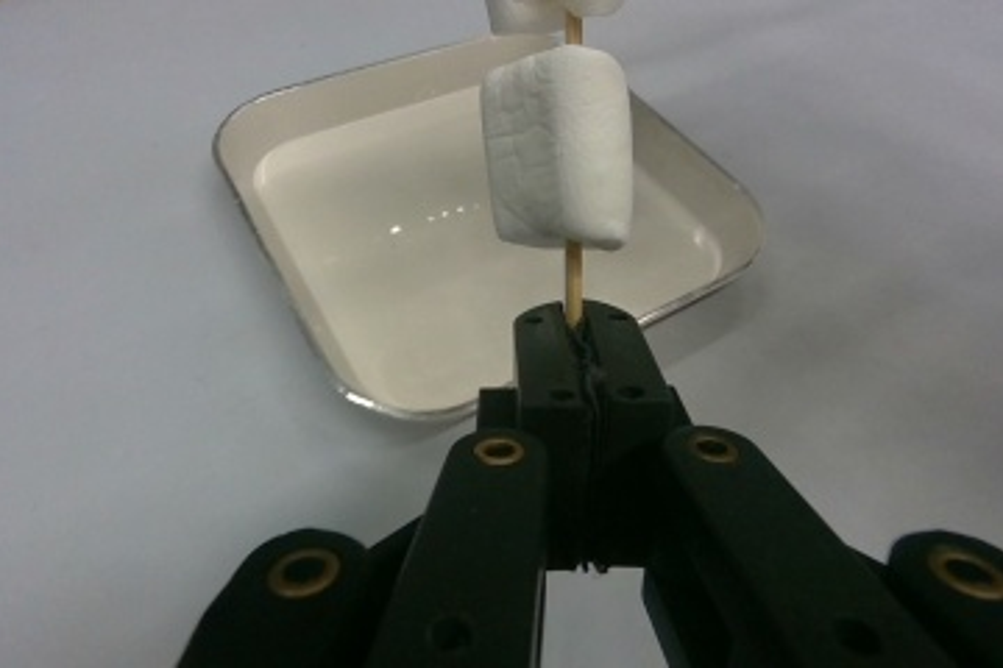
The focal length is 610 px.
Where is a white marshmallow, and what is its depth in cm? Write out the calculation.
Position in the image: (555, 115)
Edge pixels: (557, 48), (557, 246)
Apparent size = 246 - 48 = 198 px
True size: about 3.3 cm
Distance = focal length * true size / apparent size = 610 * 3.3 / 198 = 10.2 cm
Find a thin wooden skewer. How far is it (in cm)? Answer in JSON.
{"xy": [572, 307], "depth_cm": 10.3}
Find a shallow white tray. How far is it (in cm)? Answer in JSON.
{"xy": [349, 154], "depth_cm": 23.1}
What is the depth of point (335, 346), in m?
0.18
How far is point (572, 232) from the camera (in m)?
0.10
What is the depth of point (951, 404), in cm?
18.7
